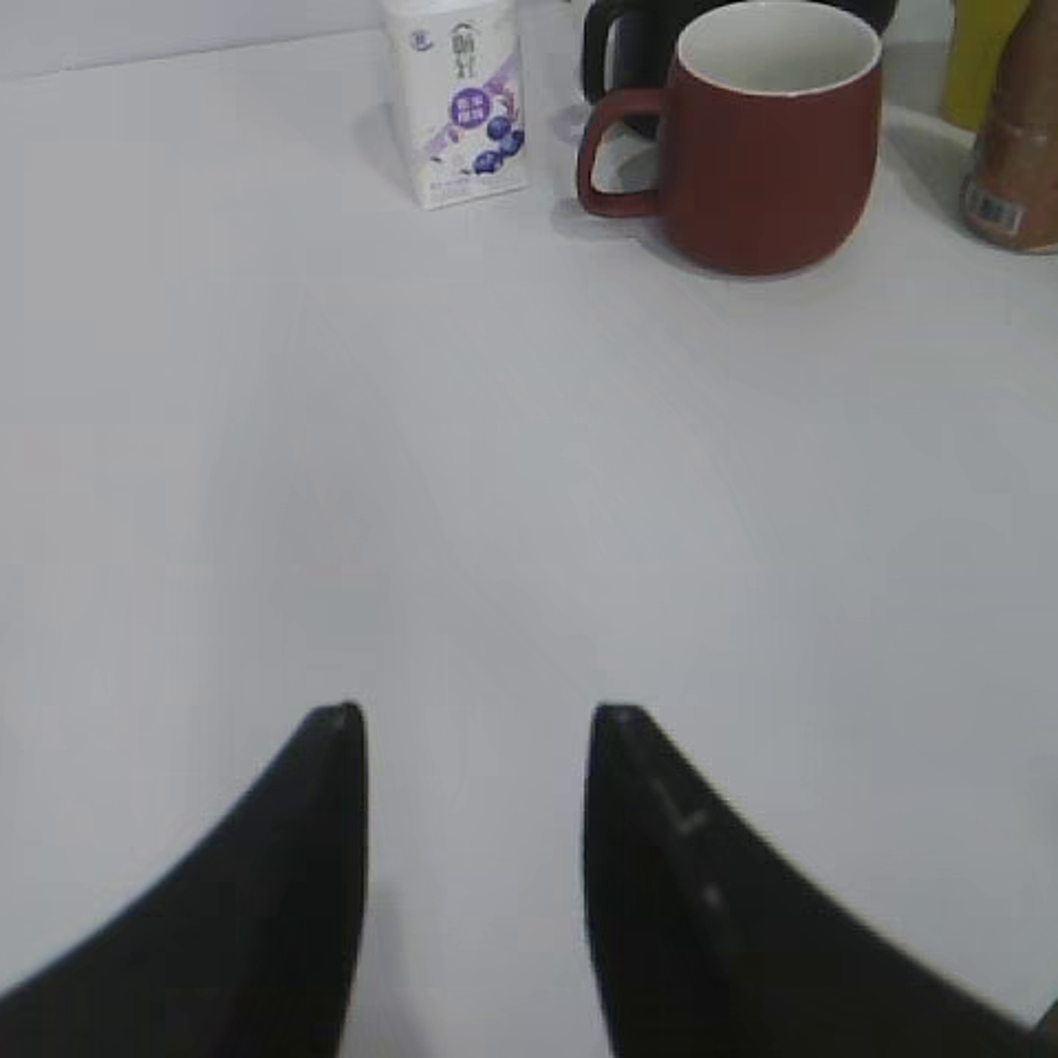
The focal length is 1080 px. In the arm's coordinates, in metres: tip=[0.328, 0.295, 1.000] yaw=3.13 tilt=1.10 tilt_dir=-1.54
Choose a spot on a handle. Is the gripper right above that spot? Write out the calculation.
Handle: at (620, 104)
Going straight down, the gripper lands: below the picture
Gap right in the picture ≈ 0.054 m
Gap up in the picture ≈ 0.356 m
Picture right, in the arm's axes = (cos(yaw), sin(yaw)) = (cos(3.13), sin(3.13)) = (-1.000, 0.012)
Picture up, in the arm's axes = (-sin(yaw), cos(yaw)) = (-0.012, -1.000)
Move = gap right * picture right + gap up * picture up = 0.054 * (-1.000, 0.012) + 0.356 * (-0.012, -1.000) = (-0.058, -0.355) m
Goal = tip + move = (0.328, 0.295) + (-0.058, -0.355) = (0.270, -0.060) m
Length of the move = sqrt((-0.058)^2 + (-0.355)^2) = 0.360 m
Lined up (within 0.02 m)? 0.360 >= 0.02, so no
